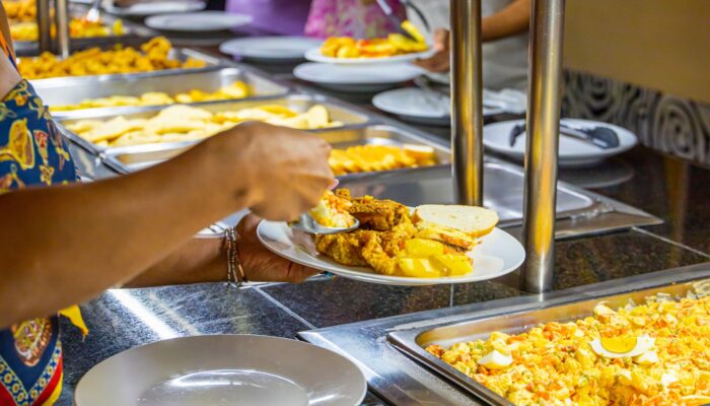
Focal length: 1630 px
Estimate the actual length of the white ceramic plate at pixel (305, 254).
A) 3.1 feet
B) 0.9 feet
C) 1.6 feet
D) 5.8 feet

B

How long is the stainless steel buffet tray at pixel (332, 137) at its longest point?
A) 3.4 feet
B) 1.7 feet

B

closer one? the stainless steel buffet tray at pixel (332, 137) / the white ceramic plate at pixel (305, 254)
A) the white ceramic plate
B) the stainless steel buffet tray

A

